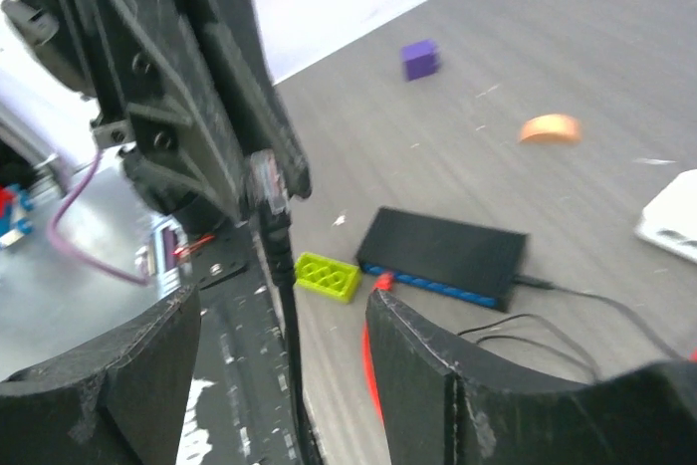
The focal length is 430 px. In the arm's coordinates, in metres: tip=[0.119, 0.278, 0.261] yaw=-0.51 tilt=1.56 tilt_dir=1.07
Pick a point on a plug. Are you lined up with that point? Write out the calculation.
Plug: at (270, 183)
Where the gripper would land if it went straight down: (282, 296)
Error right in the picture ≈ 0.012 m (measured parallel to the ground, though from here the point appears left of the landing spot)
Error up in the picture ≈ 0.012 m
Picture right, in the arm's axes = (cos(yaw), sin(yaw)) = (cos(-0.51), sin(-0.51)) = (0.873, -0.488)
Picture up, in the arm's axes = (-sin(yaw), cos(yaw)) = (0.488, 0.873)
Move = error right × picture right + error up × picture up = 0.012 × (0.873, -0.488) + 0.012 × (0.488, 0.873) = (0.016, 0.005) m
New position = tip + move = (0.119, 0.278) + (0.016, 0.005) = (0.135, 0.283) m
Length of the move = √(0.016² + 0.005²) = 0.017 m
Lined up (within 0.02 m)? 0.017 < 0.02, so yes
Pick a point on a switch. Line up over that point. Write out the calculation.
Switch: at (443, 261)
Where the gripper would land if it went straight down: (282, 296)
Error right in the picture ≈ 0.063 m
Error up in the picture ≈ 0.149 m
Picture right, in the arm's axes = (cos(yaw), sin(yaw)) = (cos(-0.51), sin(-0.51)) = (0.873, -0.488)
Picture up, in the arm's axes = (-sin(yaw), cos(yaw)) = (0.488, 0.873)
Move = error right × picture right + error up × picture up = 0.063 × (0.873, -0.488) + 0.149 × (0.488, 0.873) = (0.128, 0.099) m
New position = tip + move = (0.119, 0.278) + (0.128, 0.099) = (0.247, 0.377) m
Length of the move = √(0.128² + 0.099²) = 0.162 m
Already lined up (within 0.02 m)? 0.162 ≥ 0.02, so no
